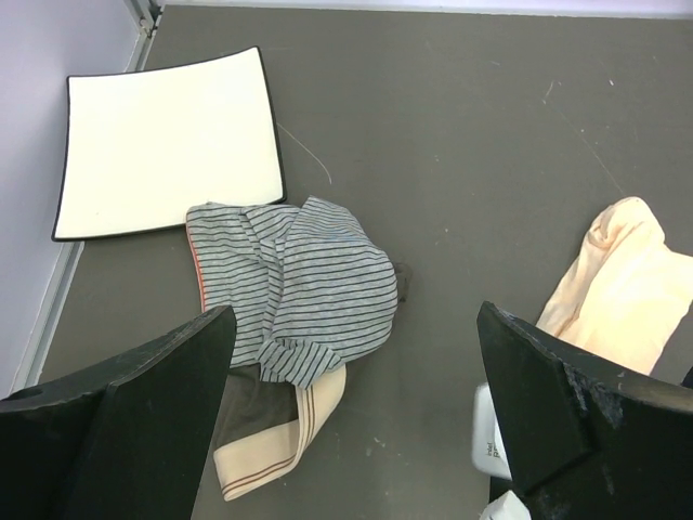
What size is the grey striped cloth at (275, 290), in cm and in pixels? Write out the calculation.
Real span ≈ 16.6 cm
Edges: (202, 306), (392, 267)
Apparent span = √((392 - 202)² + (306 - 267)²) = 194 px
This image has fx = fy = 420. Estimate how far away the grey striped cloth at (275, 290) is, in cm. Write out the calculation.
Depth = focal length × real span / apparent span = 420 × 16.6 / 194 = 35.9 cm
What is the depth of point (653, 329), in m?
0.342
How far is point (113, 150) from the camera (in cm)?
43.4
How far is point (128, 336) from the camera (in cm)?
36.6
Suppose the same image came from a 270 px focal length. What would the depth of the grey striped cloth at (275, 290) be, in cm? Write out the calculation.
Depth = focal length × real span / apparent span = 270 × 16.6 / 194 = 23.1 cm
